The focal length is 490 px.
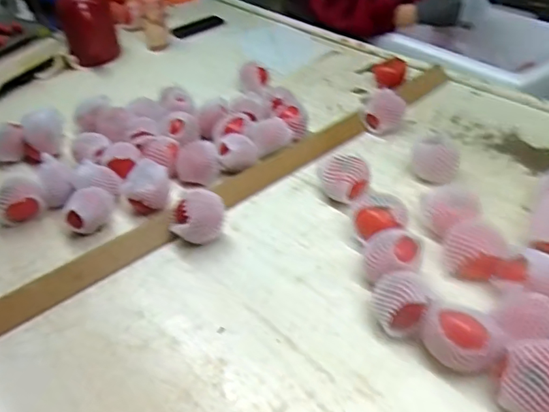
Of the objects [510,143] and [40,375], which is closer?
[40,375]

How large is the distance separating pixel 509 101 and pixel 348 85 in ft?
1.141

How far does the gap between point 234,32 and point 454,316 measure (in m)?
1.130

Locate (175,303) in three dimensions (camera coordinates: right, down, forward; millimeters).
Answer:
(-150, 148, 726)

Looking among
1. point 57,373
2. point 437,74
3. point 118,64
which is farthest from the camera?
point 118,64

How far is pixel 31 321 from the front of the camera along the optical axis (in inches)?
28.12

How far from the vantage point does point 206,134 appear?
3.449ft

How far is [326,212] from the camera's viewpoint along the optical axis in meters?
0.880

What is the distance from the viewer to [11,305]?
2.415ft

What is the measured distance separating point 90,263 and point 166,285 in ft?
0.496

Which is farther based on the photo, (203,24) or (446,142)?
(203,24)

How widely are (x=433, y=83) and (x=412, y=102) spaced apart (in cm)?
7.2

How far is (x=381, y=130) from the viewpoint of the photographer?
1058 mm

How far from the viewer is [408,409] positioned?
0.598 m

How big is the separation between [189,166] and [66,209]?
0.796ft

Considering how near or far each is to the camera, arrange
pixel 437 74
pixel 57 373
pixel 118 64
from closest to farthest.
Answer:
pixel 57 373 < pixel 437 74 < pixel 118 64

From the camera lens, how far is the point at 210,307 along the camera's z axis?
72.4 cm

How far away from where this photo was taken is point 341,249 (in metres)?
0.802

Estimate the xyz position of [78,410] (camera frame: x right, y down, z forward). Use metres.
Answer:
(-0.256, 0.267, 0.602)

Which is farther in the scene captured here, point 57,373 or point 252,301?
point 252,301

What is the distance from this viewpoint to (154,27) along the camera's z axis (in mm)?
1431

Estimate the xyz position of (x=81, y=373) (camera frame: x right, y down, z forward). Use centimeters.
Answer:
(-26.7, 23.2, 64.5)

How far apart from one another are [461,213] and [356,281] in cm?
18.3
